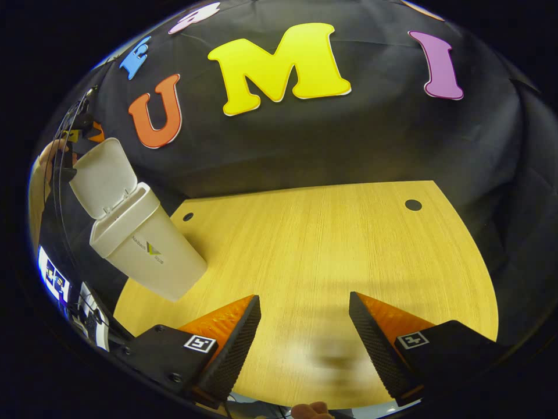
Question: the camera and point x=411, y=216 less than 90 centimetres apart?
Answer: Yes.

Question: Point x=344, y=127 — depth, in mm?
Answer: Its depth is about 433 millimetres.

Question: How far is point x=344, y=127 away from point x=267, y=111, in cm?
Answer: The distance is about 21.2 centimetres.

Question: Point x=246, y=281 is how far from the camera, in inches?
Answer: Depth: 15.8 inches.

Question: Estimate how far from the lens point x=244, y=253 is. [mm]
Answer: Depth: 475 millimetres.

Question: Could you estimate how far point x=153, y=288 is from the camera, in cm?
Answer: 33.9 centimetres.

